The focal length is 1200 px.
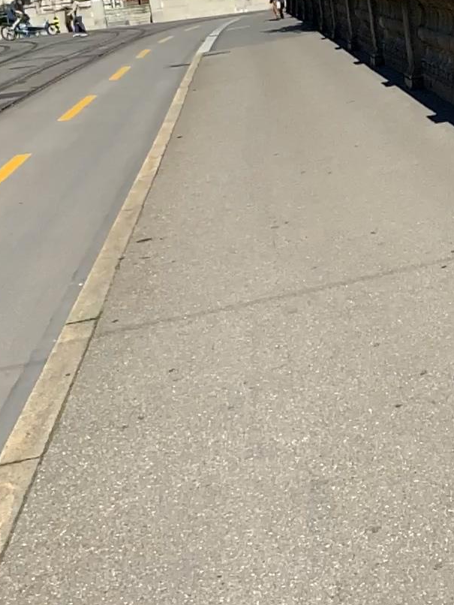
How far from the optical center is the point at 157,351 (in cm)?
478

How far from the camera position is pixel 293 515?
320 cm

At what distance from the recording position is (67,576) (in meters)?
3.13

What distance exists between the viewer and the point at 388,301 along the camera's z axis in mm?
4868

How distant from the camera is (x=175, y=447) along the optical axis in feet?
12.6

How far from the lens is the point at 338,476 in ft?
11.1

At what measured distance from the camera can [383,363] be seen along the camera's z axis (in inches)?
165

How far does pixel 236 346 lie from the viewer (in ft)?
15.3
